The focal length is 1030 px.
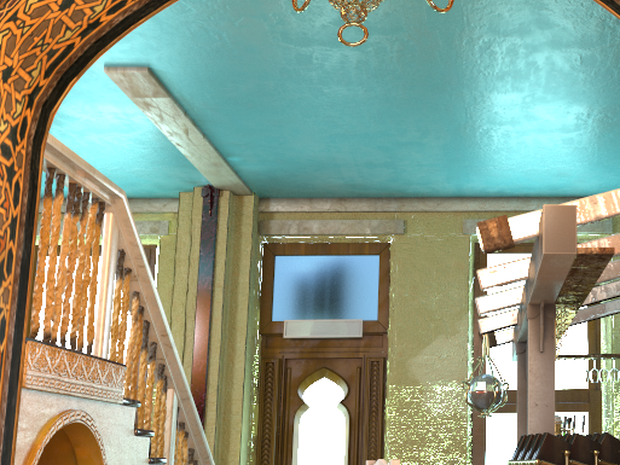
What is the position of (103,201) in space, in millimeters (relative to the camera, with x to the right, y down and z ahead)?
(-1278, -196, 7055)

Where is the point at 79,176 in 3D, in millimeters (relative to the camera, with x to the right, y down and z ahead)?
(-1338, -327, 6631)

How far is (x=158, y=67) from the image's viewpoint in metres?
8.70

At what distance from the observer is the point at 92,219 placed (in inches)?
273

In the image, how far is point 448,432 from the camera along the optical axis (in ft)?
38.5

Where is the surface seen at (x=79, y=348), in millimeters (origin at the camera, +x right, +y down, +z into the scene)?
(-1353, 717, 6746)

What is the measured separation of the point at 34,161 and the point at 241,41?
103 inches

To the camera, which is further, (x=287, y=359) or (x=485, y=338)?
(x=287, y=359)

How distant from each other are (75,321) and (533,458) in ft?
9.64

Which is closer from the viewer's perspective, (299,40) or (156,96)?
(299,40)

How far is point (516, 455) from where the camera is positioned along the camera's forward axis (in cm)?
580

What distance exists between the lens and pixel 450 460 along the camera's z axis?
11.7m

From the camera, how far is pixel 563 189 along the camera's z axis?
38.4 feet

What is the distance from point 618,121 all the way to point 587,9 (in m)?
2.49

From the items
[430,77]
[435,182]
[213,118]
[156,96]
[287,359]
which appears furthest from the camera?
[287,359]

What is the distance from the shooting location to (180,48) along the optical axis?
8298 millimetres

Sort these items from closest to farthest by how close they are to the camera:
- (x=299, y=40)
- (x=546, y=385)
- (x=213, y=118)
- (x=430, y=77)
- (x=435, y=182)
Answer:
(x=546, y=385) < (x=299, y=40) < (x=430, y=77) < (x=213, y=118) < (x=435, y=182)

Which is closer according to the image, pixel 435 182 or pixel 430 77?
pixel 430 77

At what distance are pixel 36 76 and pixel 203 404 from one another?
21.4 ft

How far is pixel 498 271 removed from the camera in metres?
6.81

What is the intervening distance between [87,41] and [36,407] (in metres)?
1.96

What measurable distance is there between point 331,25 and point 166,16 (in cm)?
115

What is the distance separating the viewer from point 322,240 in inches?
495
